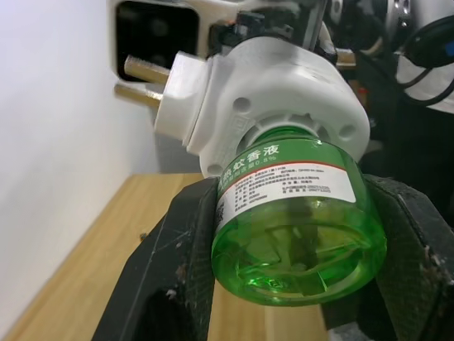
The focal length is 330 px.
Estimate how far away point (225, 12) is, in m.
0.17
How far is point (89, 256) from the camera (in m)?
0.40
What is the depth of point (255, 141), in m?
0.11
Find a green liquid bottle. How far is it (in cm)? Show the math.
Location: (300, 241)
Endpoints: (216, 213), (378, 220)
Size in the image = sqrt((378 - 216)**2 + (220 - 213)**2) = 162 px
Actual size ~ 3.6 cm
Depth = focal length * actual size / size in the image = 330 * 3.6 / 162 = 7.3 cm
